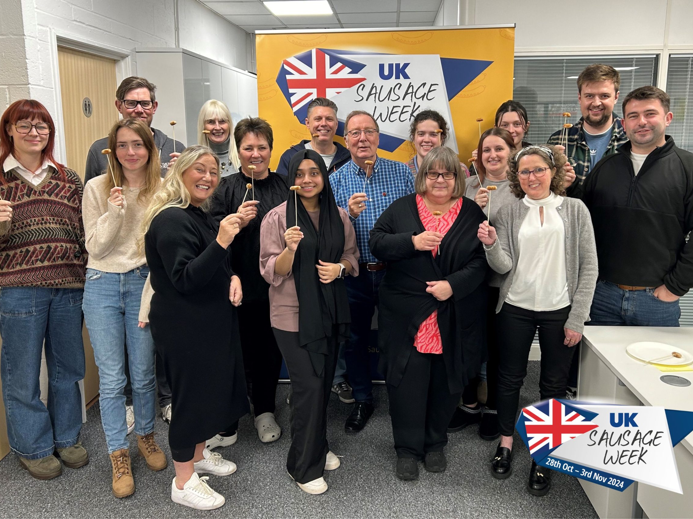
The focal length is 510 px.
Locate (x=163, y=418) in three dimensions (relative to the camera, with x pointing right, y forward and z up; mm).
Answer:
(-1051, 2929, -914)

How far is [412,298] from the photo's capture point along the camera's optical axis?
7.51ft

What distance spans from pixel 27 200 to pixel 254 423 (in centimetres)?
162

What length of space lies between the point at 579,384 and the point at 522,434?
1177mm

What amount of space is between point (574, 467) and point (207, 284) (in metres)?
1.42

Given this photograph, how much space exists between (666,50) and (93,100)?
13.7ft

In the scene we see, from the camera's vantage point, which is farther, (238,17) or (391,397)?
(238,17)

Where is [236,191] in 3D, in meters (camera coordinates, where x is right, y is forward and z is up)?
(-0.55, 2.54, 0.34)

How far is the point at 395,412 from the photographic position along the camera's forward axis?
7.93ft

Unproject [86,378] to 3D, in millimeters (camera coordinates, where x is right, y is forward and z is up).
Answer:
(-1580, 3090, -726)

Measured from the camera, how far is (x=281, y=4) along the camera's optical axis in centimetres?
635

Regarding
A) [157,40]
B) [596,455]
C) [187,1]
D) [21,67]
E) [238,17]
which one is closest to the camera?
[596,455]

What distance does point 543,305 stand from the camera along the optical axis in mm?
2246

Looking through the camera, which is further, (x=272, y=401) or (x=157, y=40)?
(x=157, y=40)

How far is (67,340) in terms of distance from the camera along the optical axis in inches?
95.4

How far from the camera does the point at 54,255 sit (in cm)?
230

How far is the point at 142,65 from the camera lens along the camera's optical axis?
171 inches

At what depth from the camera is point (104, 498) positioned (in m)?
2.27

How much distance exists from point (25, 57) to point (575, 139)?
117 inches

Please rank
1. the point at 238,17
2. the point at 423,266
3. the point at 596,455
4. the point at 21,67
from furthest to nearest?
the point at 238,17 → the point at 21,67 → the point at 423,266 → the point at 596,455

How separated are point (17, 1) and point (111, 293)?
65.0 inches

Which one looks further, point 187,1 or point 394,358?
point 187,1

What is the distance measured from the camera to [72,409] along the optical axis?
252 cm
